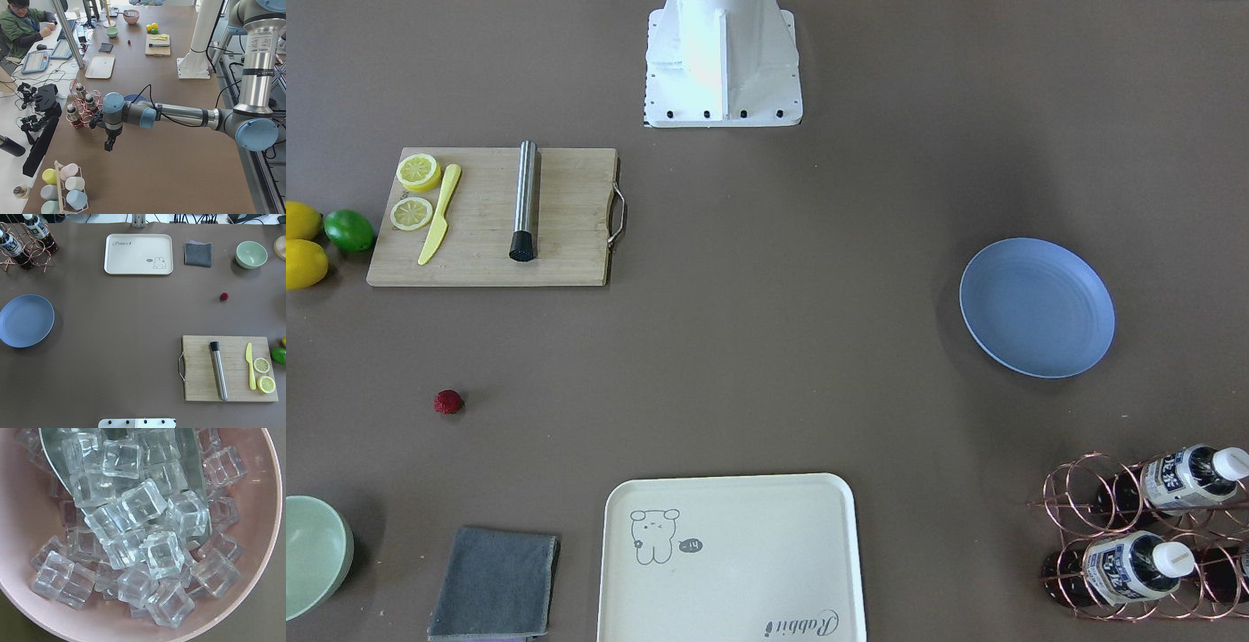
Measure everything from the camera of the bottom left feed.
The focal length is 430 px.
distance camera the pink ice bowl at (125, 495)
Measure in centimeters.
Somewhere near 28.0 cm.
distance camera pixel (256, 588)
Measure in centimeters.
Somewhere near 36.7 cm.
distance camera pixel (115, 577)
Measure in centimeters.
Somewhere near 30.7 cm.
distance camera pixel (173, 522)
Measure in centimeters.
Somewhere near 28.1 cm.
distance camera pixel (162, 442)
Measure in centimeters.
Somewhere near 28.1 cm.
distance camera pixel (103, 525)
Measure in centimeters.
Somewhere near 28.4 cm.
